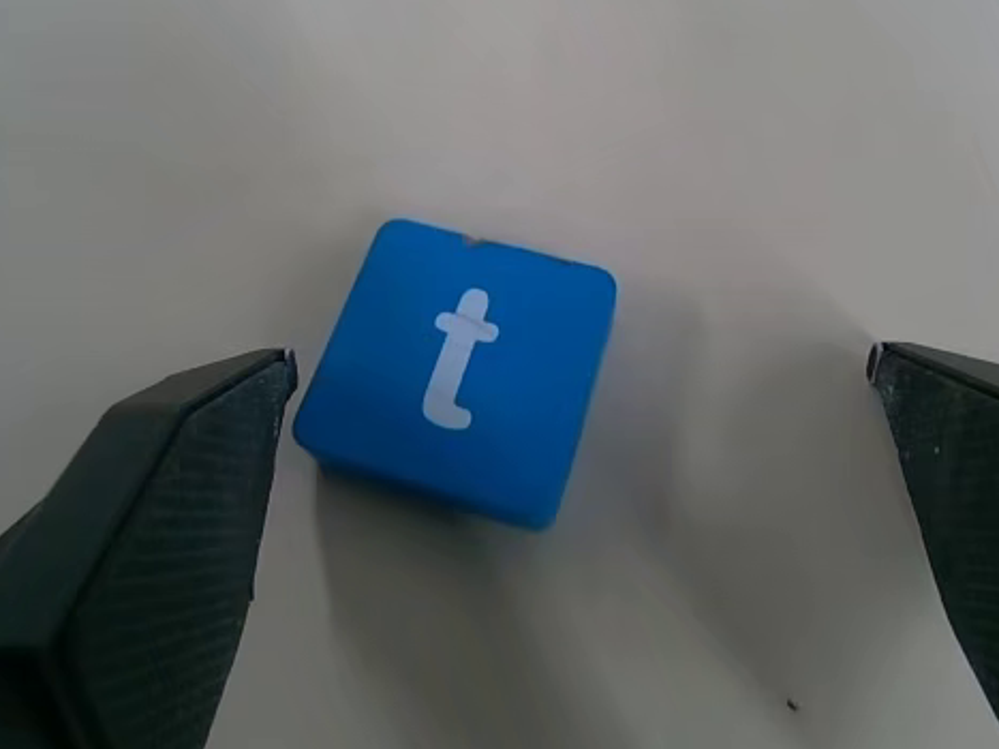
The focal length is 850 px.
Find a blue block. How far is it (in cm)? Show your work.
Pixel: (454, 381)
Edge pixels: (335, 331), (587, 405)
Size in pixels = √((587 - 335)² + (405 - 331)²) = 263 px
Physical size ≈ 3.3 cm
Depth = focal length × physical size / size in pixels = 850 × 3.3 / 263 = 10.7 cm
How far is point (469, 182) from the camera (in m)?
0.13
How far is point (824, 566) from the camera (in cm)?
10.1
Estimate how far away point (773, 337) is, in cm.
11.5
